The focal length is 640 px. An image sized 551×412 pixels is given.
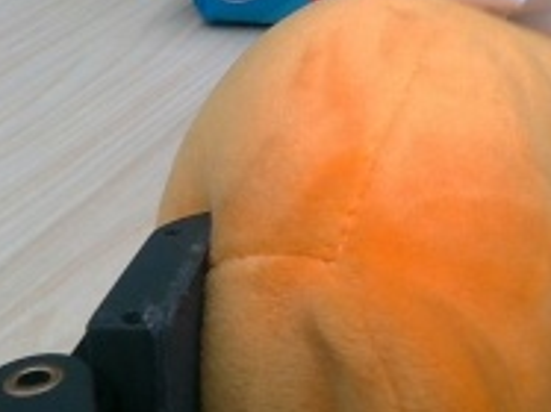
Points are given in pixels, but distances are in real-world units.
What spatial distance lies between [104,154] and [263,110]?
199 mm

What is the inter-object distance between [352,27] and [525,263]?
0.042 metres

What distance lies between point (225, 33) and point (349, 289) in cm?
28.8

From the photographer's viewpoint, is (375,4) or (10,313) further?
(10,313)

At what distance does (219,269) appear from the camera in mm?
86

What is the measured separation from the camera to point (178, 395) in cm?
7.5

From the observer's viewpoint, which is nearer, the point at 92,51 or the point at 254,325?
the point at 254,325

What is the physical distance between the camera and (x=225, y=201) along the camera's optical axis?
89 millimetres

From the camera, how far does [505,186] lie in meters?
0.080

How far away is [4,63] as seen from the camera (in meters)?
0.346

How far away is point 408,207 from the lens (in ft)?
0.254

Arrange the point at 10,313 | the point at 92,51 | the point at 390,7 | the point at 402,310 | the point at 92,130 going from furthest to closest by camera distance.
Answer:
the point at 92,51
the point at 92,130
the point at 10,313
the point at 390,7
the point at 402,310

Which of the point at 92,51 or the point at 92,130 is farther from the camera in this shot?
the point at 92,51

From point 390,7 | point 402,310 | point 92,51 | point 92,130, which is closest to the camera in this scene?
point 402,310

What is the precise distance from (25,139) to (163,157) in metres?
0.068

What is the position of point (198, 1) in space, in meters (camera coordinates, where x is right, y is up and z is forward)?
(-0.039, 0.107, 0.340)

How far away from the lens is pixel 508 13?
0.402 feet

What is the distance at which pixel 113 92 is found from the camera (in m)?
0.312

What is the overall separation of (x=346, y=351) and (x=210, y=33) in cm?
29.6

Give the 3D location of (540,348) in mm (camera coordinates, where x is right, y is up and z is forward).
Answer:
(33, -18, 76)

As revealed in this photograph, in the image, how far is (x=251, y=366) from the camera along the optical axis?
7.8 cm

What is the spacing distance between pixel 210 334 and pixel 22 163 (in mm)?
221

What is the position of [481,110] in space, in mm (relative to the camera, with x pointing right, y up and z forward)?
(28, 13, 83)
